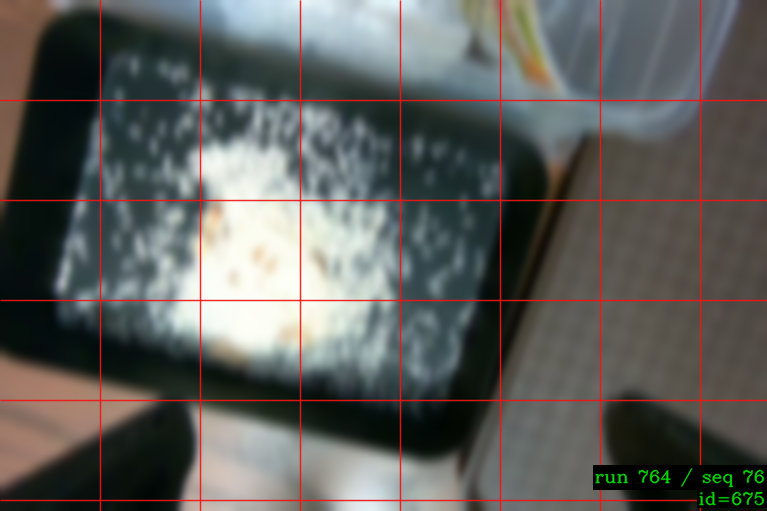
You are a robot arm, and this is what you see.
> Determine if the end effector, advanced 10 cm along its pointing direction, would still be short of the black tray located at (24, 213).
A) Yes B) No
A
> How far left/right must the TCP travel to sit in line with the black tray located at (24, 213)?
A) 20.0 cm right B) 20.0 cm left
B
